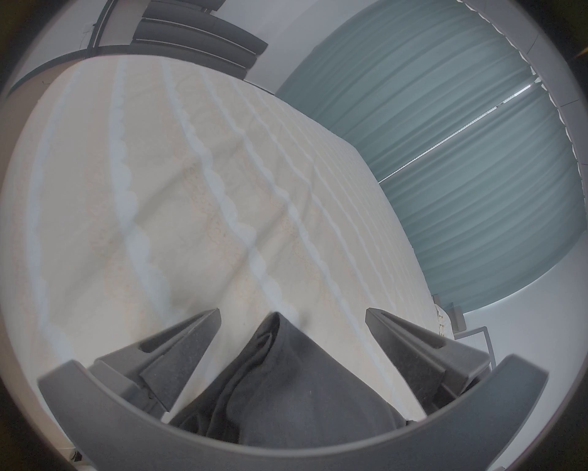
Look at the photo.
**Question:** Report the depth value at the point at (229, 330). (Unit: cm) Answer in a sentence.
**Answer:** In camera coordinates, the point at (229, 330) has a depth of 9.5 cm.

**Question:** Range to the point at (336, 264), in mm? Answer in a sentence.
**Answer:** The distance from the camera to the point at (336, 264) is 216 mm.

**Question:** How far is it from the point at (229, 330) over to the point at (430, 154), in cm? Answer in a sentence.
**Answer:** The vector from the point at (229, 330) to the point at (430, 154) has a length of 170.1 cm.

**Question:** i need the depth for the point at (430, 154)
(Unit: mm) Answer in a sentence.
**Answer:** From the viewpoint of this photo, the point at (430, 154) is 996 mm away.

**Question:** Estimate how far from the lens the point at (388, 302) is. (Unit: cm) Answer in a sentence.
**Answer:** The z-distance from the camera to the point at (388, 302) is 29.2 cm.

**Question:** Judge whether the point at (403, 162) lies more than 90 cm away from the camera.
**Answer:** Yes

